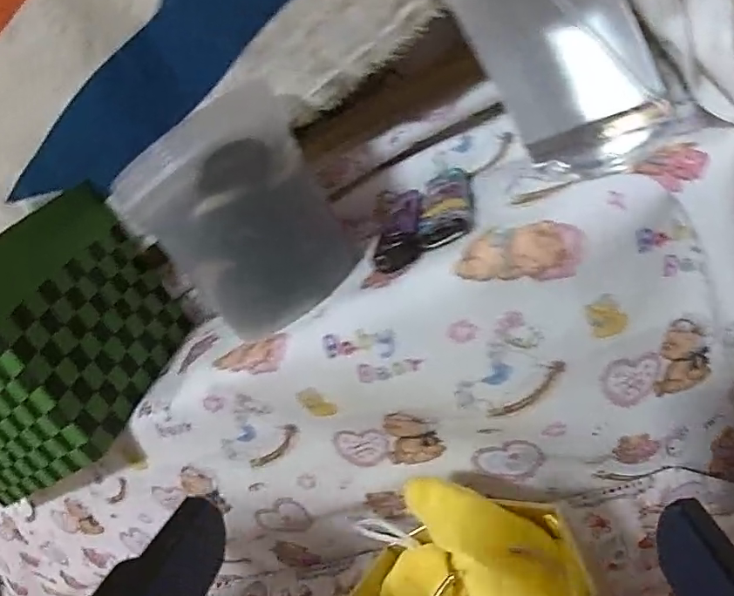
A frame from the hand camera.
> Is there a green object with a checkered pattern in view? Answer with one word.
Yes
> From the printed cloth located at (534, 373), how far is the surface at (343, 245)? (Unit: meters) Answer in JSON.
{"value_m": 0.111}
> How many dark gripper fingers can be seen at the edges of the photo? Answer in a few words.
Two
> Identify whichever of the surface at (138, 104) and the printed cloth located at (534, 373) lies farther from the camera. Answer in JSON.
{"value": "surface at (138, 104)"}
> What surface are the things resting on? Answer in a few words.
White cloth with teddy bear prints
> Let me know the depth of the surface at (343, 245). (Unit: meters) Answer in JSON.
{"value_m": 0.261}
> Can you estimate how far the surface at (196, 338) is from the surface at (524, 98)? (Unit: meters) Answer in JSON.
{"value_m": 0.231}
